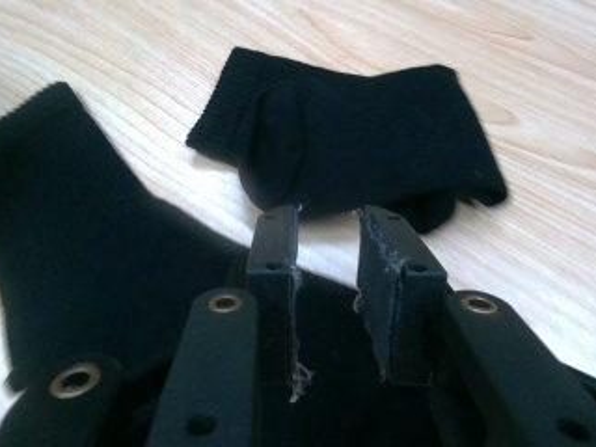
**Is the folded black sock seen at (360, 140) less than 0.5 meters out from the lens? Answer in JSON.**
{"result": true}

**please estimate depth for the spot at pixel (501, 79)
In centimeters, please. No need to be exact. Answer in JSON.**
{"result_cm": 22}

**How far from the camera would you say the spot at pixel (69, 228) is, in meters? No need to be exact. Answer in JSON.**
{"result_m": 0.18}

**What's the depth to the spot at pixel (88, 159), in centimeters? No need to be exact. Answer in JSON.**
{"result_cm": 19}

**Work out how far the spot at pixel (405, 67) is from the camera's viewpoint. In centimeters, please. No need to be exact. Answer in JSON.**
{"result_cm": 23}

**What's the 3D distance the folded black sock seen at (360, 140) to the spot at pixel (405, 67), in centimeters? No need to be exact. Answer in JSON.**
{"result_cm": 7}

